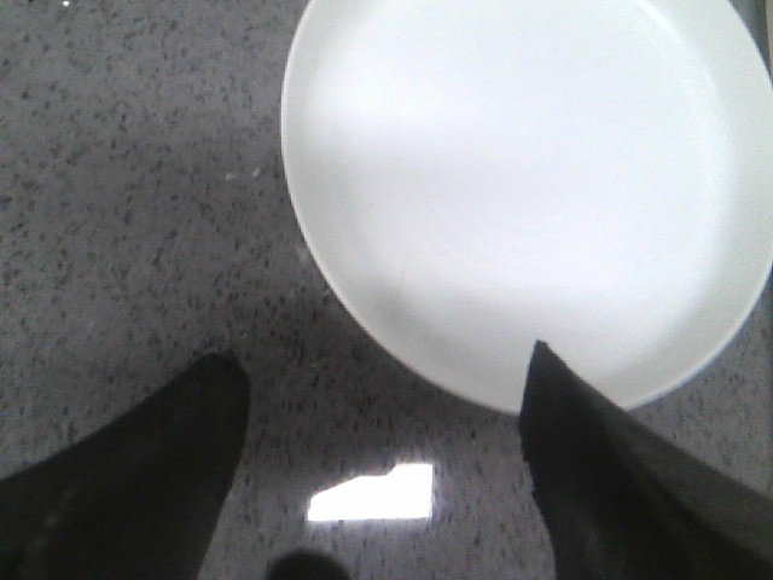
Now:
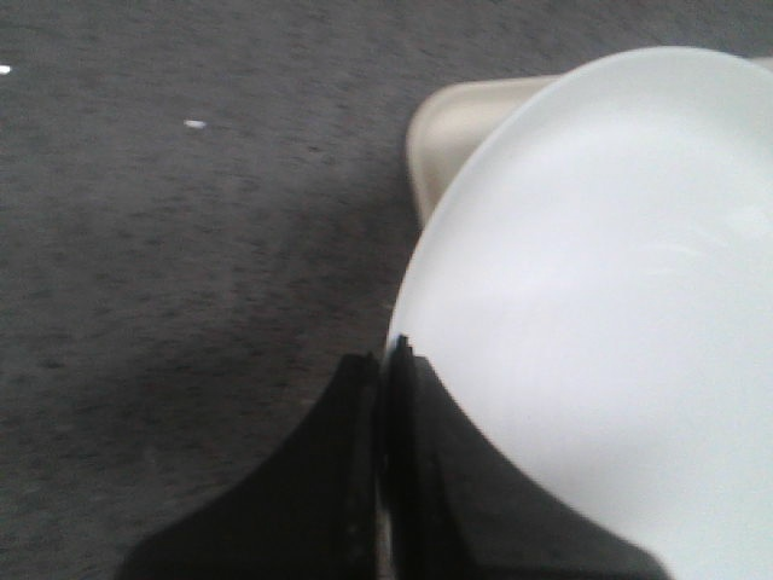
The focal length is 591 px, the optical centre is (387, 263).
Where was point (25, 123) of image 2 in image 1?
out of view
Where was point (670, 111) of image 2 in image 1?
out of view
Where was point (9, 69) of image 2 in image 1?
out of view
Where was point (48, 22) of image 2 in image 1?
out of view
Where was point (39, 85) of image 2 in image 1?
out of view
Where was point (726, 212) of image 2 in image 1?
out of view
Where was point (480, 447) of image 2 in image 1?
on the gripper
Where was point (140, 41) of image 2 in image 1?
out of view
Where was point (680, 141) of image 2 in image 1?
out of view
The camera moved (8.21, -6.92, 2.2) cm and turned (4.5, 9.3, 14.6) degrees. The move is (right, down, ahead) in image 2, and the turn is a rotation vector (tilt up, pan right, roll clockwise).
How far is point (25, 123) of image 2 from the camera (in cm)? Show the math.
In image 1: out of view, so can't triangulate
Depth by eye ~ 22.7 cm
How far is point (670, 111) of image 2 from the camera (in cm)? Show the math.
In image 1: out of view, so can't triangulate
Depth by eye ~ 17.2 cm
